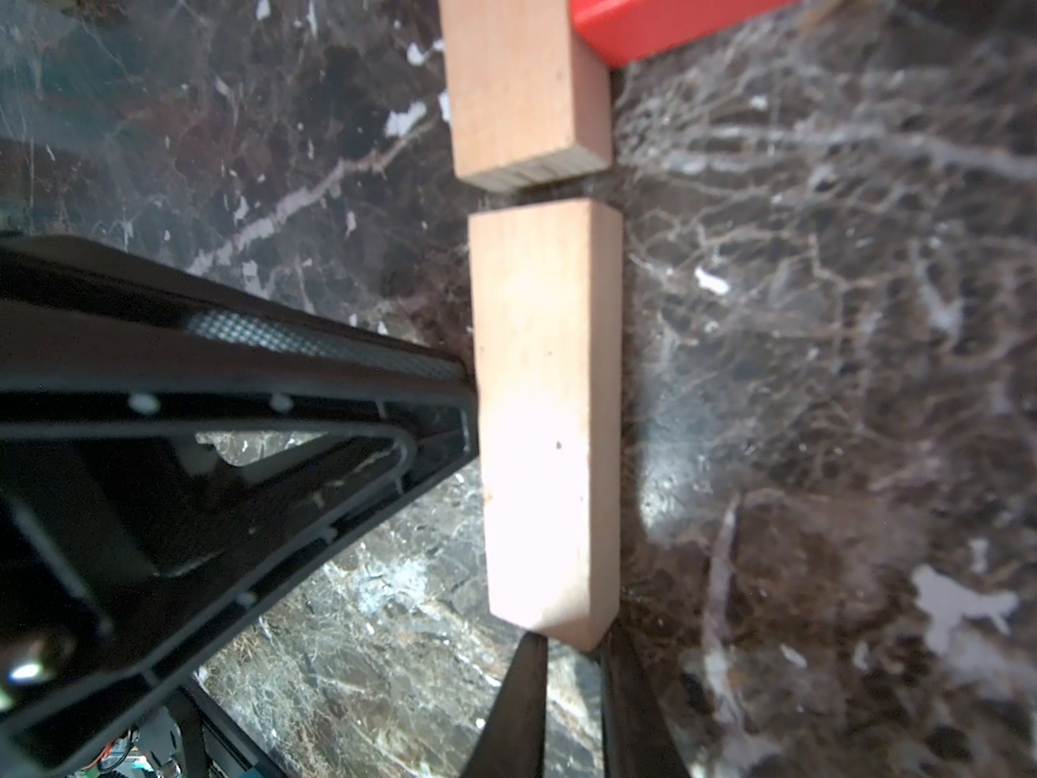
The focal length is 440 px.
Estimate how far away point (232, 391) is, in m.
0.063
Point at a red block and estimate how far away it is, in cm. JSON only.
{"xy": [626, 30], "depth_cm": 6.4}
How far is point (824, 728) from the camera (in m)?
0.077
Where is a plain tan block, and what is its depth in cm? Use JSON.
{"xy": [544, 252], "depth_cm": 7.2}
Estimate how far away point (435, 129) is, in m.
0.096
